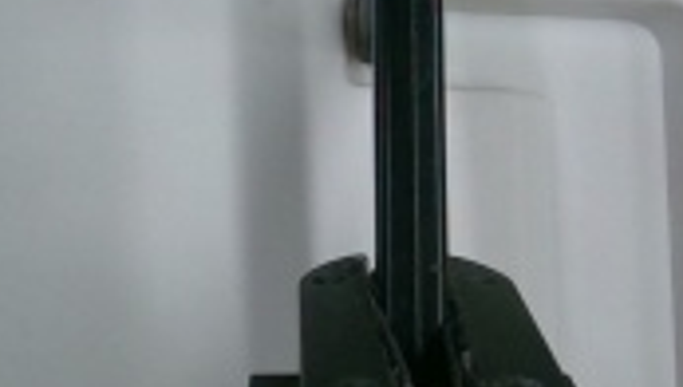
[request] Taking depth into account, what's the distance between the surface at (424,325) and the surface at (424,21)?
[reply] 3 cm
[request] For this image, determine the depth of the lid handle at (404,65).
[reply] 9 cm
[request] Roughly how far is the surface at (341,381) from the surface at (432,84) in the actual scene?
[reply] 3 cm
[request] How far does the camera sit from the surface at (424,325)?
[reply] 9 cm
[request] How far is the surface at (432,84) from me, looking through this camera?
[reply] 9 cm
[request] In this picture, how far from the camera is the surface at (341,381)?
[reply] 8 cm
[request] Along the viewing direction, how far away is the surface at (424,21)?
[reply] 9 cm
